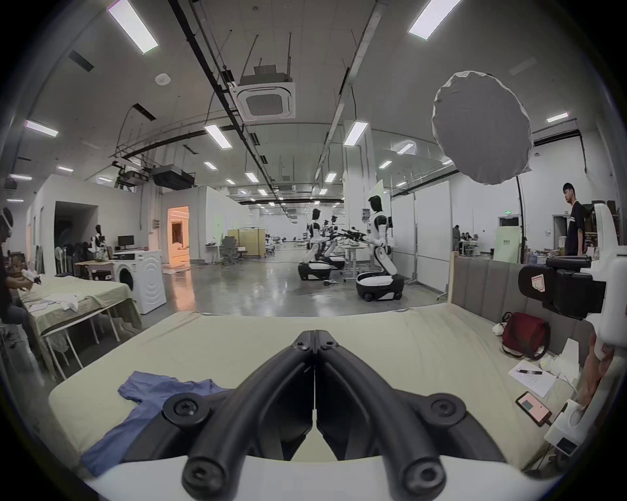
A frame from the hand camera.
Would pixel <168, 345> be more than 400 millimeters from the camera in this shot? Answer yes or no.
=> yes
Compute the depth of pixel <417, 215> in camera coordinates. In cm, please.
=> 310.2
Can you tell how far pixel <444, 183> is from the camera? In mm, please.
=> 2269
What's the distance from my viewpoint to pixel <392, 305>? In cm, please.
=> 230.6
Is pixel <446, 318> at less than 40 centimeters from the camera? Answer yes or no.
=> no
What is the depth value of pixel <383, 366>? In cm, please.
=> 58.3
